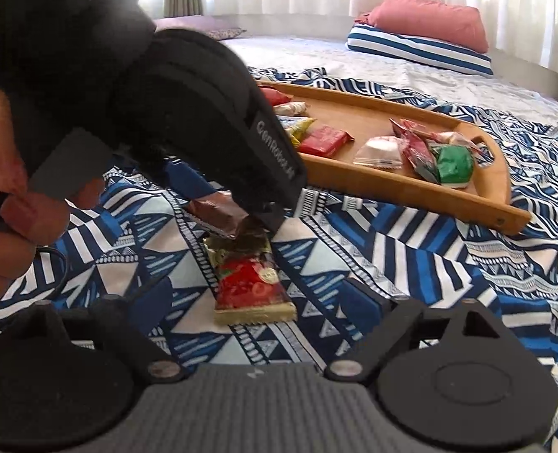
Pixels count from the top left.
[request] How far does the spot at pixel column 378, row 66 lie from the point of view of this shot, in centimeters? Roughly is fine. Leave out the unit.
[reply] 86
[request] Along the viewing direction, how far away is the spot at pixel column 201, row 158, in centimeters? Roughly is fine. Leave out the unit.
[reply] 10
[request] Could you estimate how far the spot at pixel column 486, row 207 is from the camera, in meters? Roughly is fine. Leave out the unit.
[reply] 0.22
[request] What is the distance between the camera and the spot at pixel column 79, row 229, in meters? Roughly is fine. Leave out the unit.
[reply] 0.20
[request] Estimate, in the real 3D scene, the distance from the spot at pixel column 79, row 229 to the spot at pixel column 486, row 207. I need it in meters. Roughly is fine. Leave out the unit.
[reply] 0.32
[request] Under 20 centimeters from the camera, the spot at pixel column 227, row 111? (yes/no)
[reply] yes
